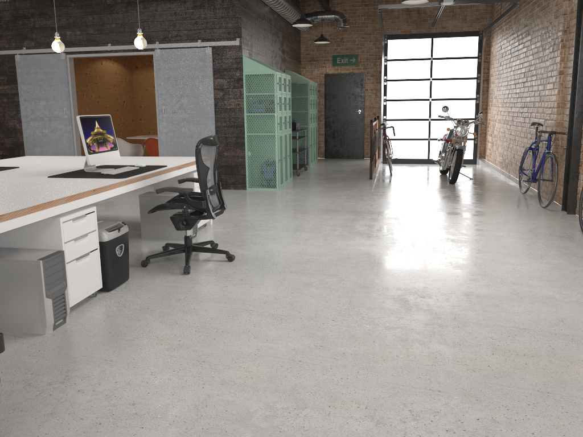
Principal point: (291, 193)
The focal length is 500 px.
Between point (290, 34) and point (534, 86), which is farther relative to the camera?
point (290, 34)

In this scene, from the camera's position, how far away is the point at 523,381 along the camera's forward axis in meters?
2.40

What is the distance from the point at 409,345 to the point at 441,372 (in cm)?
31

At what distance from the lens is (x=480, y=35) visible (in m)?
11.6

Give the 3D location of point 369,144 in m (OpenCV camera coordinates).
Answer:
(1.94, -1.20, 12.57)

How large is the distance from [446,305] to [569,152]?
378 centimetres

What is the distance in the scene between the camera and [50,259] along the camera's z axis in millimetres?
2981

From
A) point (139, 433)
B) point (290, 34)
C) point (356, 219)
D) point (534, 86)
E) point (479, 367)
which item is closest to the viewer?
point (139, 433)

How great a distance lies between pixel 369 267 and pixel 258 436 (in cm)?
226

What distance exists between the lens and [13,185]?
12.0ft

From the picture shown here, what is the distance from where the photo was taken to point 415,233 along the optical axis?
17.0ft

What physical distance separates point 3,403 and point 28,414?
181 mm

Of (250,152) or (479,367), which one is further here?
(250,152)

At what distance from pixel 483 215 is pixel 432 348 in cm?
361

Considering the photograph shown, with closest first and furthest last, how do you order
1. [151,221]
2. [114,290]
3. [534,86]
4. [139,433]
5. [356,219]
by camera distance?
[139,433], [114,290], [151,221], [356,219], [534,86]

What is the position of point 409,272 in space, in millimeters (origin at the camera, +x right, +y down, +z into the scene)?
(928, 631, 3982)

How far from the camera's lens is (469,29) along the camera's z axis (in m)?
11.7

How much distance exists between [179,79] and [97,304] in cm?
523

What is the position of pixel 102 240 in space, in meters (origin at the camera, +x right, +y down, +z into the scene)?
(-1.34, 0.34, 3.56)

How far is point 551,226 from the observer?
17.8ft

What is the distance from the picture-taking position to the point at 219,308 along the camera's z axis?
10.9 feet

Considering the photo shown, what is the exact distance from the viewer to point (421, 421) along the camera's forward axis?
6.92ft

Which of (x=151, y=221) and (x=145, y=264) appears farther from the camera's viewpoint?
(x=151, y=221)
